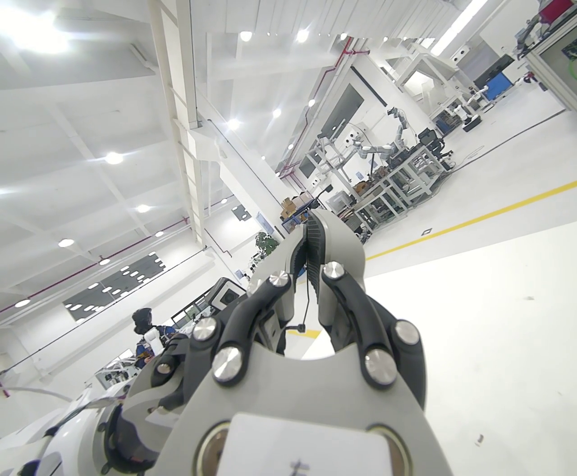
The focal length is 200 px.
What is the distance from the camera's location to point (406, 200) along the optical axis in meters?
3.895

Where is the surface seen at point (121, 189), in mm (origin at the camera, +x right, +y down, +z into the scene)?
(-7333, -1322, 7976)

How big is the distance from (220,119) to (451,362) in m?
8.014

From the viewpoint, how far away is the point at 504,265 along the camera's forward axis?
0.376 meters

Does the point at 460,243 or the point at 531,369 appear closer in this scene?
the point at 531,369

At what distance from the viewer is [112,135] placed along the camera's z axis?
6.355 m

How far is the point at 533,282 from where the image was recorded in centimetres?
31.0

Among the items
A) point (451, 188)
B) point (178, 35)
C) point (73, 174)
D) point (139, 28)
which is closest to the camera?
point (451, 188)

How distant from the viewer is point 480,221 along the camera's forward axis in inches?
76.37

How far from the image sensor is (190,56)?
476.7cm

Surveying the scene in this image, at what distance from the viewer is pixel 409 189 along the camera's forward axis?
13.101 ft

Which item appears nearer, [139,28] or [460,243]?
[460,243]

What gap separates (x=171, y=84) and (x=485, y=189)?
759.9cm

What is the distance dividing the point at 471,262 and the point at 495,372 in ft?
0.825

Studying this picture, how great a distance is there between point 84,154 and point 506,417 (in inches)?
373.84

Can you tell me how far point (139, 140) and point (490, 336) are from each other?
9568 millimetres

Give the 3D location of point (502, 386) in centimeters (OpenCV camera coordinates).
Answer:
(23.0, 19.2, 23.4)

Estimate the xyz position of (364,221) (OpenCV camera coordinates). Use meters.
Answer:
(1.286, -0.028, 4.381)

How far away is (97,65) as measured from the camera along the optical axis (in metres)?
4.865

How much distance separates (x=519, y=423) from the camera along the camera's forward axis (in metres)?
0.200

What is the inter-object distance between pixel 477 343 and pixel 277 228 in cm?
586.4

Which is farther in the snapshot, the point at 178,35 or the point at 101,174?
the point at 101,174

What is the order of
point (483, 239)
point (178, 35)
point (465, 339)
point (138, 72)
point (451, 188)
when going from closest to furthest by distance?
point (465, 339) < point (483, 239) < point (451, 188) < point (178, 35) < point (138, 72)
